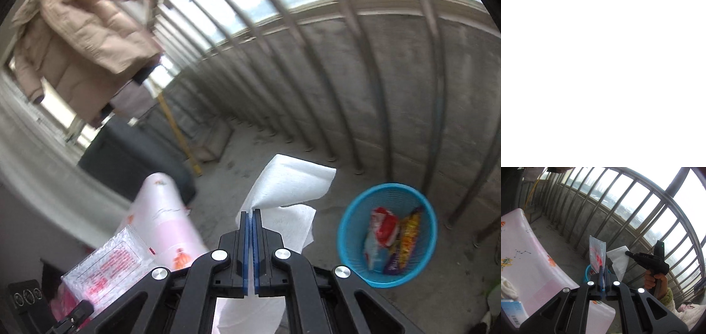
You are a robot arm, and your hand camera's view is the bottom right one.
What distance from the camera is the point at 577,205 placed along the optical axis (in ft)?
2.53

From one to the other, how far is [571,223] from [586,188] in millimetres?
463

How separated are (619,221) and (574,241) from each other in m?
0.61

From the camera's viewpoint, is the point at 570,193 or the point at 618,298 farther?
the point at 570,193

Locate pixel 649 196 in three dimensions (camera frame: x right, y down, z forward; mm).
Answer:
(368, -417, 455)

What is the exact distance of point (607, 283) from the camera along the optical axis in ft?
0.27

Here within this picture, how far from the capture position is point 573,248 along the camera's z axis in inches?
37.59

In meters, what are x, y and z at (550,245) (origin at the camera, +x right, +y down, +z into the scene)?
(-0.635, -0.037, 0.776)

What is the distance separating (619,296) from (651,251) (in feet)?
2.40

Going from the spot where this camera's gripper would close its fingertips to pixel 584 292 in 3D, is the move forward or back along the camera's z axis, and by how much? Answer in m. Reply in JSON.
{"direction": "back", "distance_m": 0.067}

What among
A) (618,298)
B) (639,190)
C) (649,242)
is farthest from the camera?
(649,242)

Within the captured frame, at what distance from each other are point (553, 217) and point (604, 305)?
1.29m

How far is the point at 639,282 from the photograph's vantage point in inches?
32.72

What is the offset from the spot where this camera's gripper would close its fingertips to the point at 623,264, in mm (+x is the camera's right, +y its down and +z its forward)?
(82, 28, 180)

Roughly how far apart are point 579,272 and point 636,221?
763 mm

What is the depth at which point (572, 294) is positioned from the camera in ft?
0.22

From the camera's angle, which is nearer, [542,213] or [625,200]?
[625,200]

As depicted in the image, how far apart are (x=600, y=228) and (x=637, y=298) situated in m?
0.72

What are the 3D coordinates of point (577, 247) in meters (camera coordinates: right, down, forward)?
(-0.340, -0.009, 0.977)

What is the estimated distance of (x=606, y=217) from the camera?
0.71 m

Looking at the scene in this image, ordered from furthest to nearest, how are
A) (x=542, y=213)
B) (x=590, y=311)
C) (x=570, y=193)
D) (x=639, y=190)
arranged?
(x=542, y=213), (x=570, y=193), (x=639, y=190), (x=590, y=311)

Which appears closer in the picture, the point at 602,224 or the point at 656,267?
the point at 656,267

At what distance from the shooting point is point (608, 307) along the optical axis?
23.3 centimetres

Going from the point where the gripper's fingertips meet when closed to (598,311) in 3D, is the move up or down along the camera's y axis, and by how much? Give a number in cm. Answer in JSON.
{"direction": "down", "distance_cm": 17.5}

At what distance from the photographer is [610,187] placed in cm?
52.8

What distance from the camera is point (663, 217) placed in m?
0.50

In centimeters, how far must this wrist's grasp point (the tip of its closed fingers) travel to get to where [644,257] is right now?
17.1
